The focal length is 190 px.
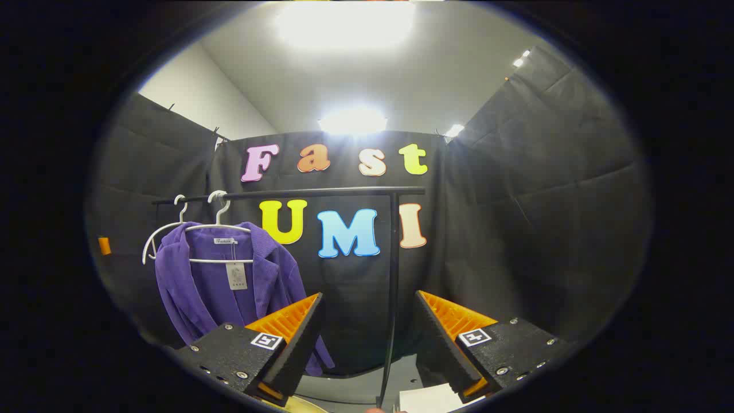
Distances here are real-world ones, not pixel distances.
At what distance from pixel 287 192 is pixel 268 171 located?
1.004 m

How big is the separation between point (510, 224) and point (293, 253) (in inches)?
43.74

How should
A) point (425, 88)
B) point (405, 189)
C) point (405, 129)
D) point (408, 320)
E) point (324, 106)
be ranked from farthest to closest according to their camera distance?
1. point (405, 129)
2. point (324, 106)
3. point (425, 88)
4. point (408, 320)
5. point (405, 189)

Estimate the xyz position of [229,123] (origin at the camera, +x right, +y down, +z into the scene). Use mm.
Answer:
(-1964, -1402, 1741)

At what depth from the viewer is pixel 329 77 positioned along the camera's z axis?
173.5 cm

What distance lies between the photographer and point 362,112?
8.320 ft

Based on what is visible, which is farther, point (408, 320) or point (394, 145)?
point (394, 145)

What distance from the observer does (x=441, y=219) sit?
1024mm

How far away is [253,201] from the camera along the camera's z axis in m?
1.058

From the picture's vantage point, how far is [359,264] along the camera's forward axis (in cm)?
98.8

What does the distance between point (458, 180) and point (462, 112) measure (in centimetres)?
231.3

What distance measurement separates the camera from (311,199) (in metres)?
1.098

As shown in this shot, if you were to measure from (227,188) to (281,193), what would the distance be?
1122 mm

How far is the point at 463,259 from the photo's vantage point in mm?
820

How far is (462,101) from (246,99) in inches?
130.13

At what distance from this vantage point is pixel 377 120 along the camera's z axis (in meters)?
2.724

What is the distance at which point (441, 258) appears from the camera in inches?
38.04

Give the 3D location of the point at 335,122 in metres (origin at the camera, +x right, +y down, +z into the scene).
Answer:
(-0.565, -1.708, 2.755)

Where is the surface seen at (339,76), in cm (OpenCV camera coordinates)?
(-36.9, -197.3, 172.9)

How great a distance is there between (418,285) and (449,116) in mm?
2950

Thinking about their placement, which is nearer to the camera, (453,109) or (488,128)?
(488,128)

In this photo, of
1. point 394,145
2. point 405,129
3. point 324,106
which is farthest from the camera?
point 405,129

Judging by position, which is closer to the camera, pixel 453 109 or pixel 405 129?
pixel 453 109
